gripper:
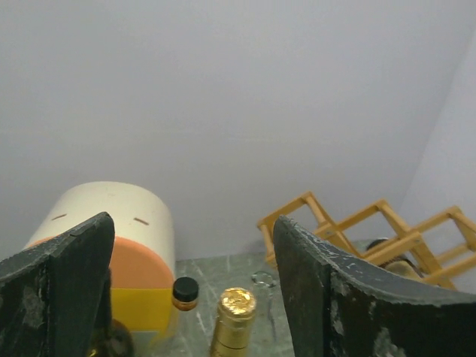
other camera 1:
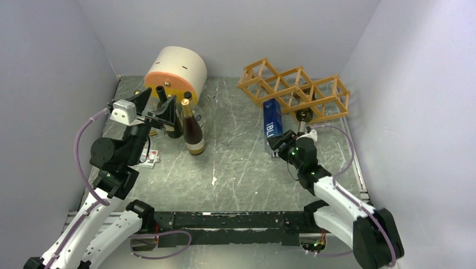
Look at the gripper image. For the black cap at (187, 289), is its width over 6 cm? no
